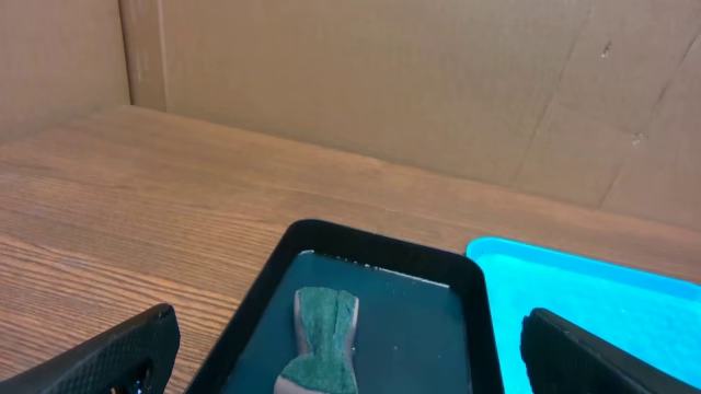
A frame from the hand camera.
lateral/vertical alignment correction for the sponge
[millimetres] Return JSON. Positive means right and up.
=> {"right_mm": -21, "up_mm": -131}
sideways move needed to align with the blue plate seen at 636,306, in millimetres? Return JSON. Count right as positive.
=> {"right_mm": 305}
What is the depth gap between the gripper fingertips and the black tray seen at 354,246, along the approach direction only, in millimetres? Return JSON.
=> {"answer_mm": 230}
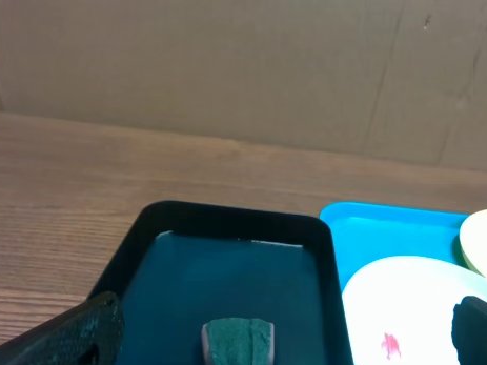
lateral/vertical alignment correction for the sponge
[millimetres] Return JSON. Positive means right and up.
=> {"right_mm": -35, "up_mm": -125}
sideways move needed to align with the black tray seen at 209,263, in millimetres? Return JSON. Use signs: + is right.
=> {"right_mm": -77}
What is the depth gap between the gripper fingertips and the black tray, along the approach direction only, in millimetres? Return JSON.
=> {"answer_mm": 196}
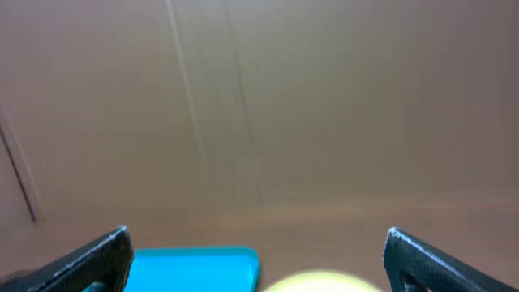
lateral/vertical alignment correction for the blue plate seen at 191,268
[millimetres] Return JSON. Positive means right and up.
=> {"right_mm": -121, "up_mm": -331}
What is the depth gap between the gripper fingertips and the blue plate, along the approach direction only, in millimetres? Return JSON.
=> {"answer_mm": 267}
